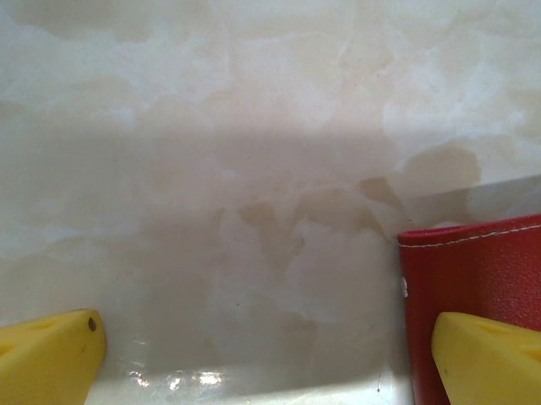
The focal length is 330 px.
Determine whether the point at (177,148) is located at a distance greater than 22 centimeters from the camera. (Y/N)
N
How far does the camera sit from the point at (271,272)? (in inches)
3.8 inches
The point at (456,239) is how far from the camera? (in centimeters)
9.6 centimeters
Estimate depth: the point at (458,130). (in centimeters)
10.1 centimeters
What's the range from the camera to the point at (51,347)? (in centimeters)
7.3 centimeters
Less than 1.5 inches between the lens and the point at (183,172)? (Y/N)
N
